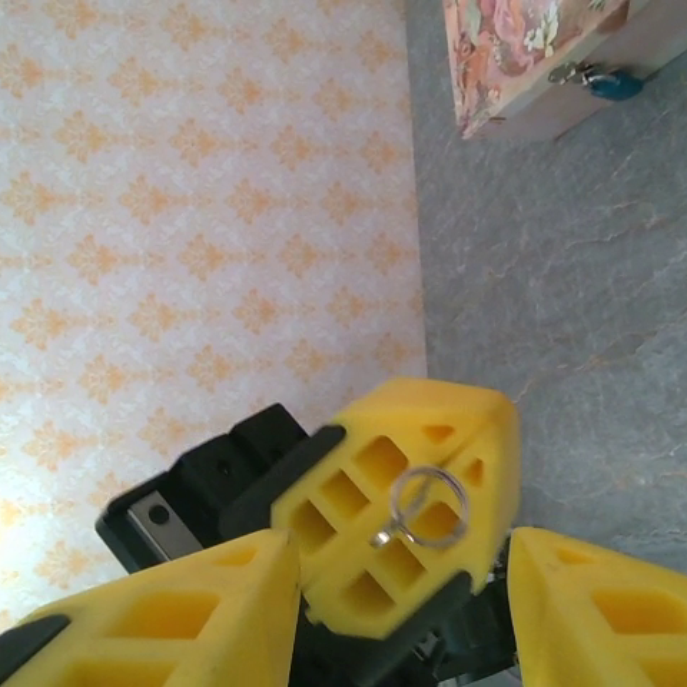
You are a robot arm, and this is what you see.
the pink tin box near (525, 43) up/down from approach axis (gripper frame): 3 inches up
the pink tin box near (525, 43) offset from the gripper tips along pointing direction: 14 inches
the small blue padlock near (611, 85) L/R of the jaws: Right
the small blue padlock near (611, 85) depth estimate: 15 inches
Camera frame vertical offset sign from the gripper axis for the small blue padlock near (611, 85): Up
